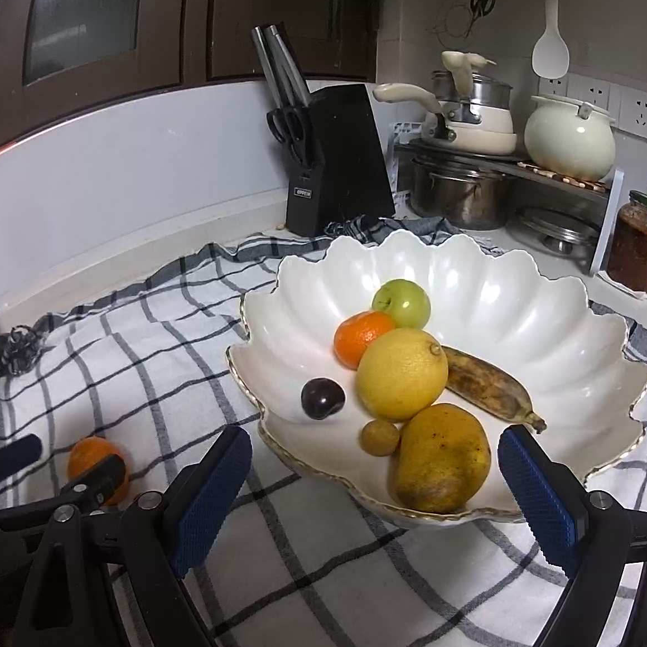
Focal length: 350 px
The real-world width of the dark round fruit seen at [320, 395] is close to 2.8 cm.
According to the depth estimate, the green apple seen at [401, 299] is 27.1 cm from the camera.
